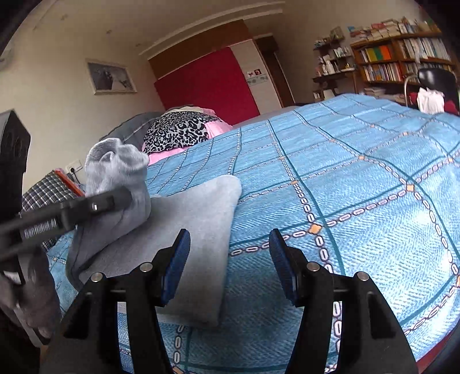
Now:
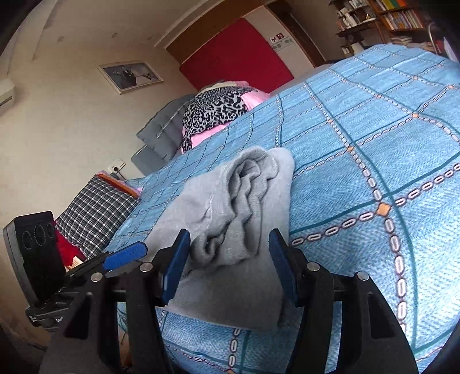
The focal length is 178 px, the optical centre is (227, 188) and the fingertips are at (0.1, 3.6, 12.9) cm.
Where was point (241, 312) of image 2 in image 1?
[188, 309]
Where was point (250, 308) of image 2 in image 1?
[195, 305]
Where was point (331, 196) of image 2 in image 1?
[270, 218]
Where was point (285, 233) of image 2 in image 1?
[226, 245]
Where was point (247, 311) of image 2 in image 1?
[193, 307]
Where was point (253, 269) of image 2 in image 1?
[196, 270]
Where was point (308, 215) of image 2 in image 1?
[248, 231]
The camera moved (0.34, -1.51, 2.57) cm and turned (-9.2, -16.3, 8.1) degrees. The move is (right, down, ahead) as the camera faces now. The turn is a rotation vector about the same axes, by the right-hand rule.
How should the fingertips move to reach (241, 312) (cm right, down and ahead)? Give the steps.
Same point in image 1: (188, 309)
Lens distortion: large, but it mostly cancels out here
With the camera's turn undone = (188, 309) rotated by (9.2, 16.3, -8.1) degrees = (254, 271)
Disparity in y = 271 - 312 = -41 px
Pixels from centre = 271 - 188 = 83 px
Depth = (focal length * move down - pixels from centre * move ahead) / disparity = (178 * (-1.51) - 83 * 2.57) / (-41) = (-268.78 - 213.31) / (-41) = -482.09 / (-41) = 11.8 cm
Right of the camera ≈ 1.1 cm
Down from the camera ≈ 10.1 cm
Offset = (right, down, depth) - fingertips = (1.1, 10.1, 11.8) - (0.1, 3.6, 12.9) = (1.0, 6.5, -1.1) cm
If I closed now, would that point be between the fingertips? no
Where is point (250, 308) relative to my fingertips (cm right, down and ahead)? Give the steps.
Same point in image 1: (195, 305)
Lens distortion: large, but it mostly cancels out here
With the camera's turn undone = (195, 305) rotated by (9.2, 16.3, -8.1) degrees = (260, 267)
Disparity in y = 267 - 308 = -41 px
Pixels from centre = 267 - 188 = 79 px
Depth = (focal length * move down - pixels from centre * move ahead) / disparity = (178 * (-1.51) - 79 * 2.57) / (-41) = (-268.78 - 203.03) / (-41) = -471.81 / (-41) = 11.5 cm
Right of the camera ≈ 1.8 cm
Down from the camera ≈ 9.4 cm
Offset = (right, down, depth) - fingertips = (1.8, 9.4, 11.5) - (0.1, 3.6, 12.9) = (1.7, 5.8, -1.4) cm
If I closed now, would that point be between the fingertips? no
